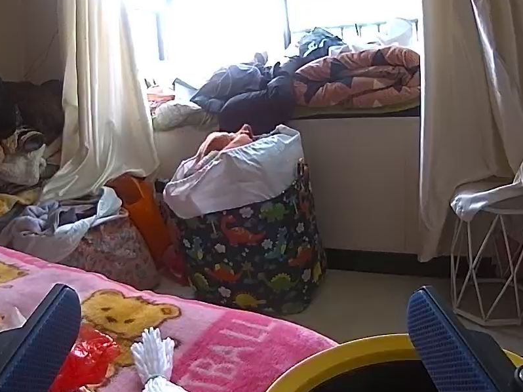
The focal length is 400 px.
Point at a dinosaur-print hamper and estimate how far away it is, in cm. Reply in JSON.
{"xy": [260, 258], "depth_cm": 129.8}
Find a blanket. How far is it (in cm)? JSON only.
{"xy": [384, 75], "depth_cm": 141.9}
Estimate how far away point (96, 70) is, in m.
1.772
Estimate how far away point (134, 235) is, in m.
1.639
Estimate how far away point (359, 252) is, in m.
1.579
